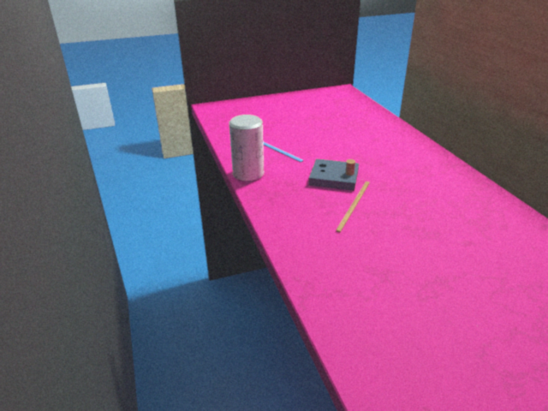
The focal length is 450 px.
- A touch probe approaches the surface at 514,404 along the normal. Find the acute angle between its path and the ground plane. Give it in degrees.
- 90°.
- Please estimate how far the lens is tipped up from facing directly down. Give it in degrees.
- 56°.
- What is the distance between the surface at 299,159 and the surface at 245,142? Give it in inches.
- 6.6 inches.
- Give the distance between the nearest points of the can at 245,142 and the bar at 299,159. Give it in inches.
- 3.3 inches.
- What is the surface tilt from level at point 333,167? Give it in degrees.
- 0°.
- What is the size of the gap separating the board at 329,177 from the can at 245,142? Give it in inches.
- 3.9 inches.
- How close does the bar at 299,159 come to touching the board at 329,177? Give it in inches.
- 1.3 inches.
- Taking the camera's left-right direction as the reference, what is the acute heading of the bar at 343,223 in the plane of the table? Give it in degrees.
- 64°.
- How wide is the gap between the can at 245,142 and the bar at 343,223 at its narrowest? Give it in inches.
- 7.9 inches.
